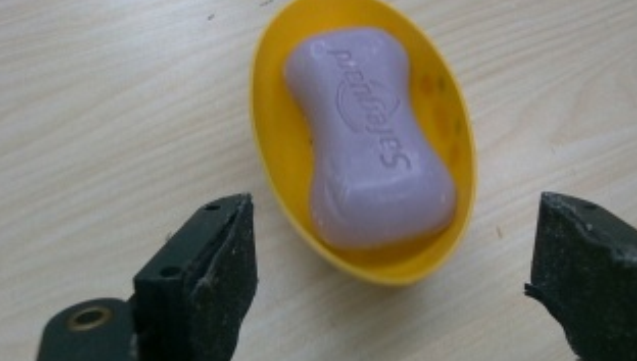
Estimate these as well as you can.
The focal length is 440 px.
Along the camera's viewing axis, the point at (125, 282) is 0.187 m out.
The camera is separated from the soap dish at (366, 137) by 0.159 m.
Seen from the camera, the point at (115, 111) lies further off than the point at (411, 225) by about 0.074 m.
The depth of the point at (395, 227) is 0.150 m.
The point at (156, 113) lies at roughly 0.225 m from the camera.
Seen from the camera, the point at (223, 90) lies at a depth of 0.230 m.
